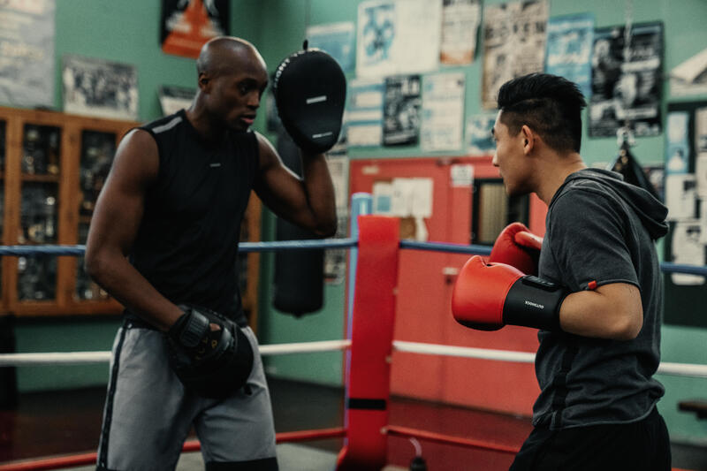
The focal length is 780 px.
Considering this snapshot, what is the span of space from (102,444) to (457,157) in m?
4.11

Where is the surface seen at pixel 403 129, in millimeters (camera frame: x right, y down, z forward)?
(366, -778, 5699)

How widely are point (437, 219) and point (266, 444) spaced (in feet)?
12.9

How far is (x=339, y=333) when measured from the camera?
19.7 ft

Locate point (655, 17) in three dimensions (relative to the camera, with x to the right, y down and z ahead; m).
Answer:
(1.78, -1.29, 4.59)

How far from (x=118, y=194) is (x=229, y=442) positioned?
0.57 m

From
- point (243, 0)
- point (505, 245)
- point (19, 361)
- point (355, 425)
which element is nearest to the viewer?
point (505, 245)

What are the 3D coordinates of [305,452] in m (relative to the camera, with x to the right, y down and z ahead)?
(-0.23, 1.02, 3.67)

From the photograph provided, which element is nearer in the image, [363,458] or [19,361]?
[19,361]

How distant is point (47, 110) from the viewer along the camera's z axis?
539 centimetres

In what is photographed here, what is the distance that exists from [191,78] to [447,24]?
219 centimetres

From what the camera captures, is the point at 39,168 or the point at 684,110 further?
the point at 39,168

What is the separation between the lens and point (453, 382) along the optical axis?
5379 millimetres

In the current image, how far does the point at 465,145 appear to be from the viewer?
538 centimetres

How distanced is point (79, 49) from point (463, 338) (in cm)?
343

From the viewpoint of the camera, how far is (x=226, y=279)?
1743mm

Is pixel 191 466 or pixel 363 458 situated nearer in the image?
pixel 363 458

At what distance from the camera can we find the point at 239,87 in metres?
1.72

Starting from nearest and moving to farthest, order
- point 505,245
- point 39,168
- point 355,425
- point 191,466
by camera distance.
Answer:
point 505,245 < point 355,425 < point 191,466 < point 39,168

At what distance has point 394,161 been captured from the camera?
18.8ft

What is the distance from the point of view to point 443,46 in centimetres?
550

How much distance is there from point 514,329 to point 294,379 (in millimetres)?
2043

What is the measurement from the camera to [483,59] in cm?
531
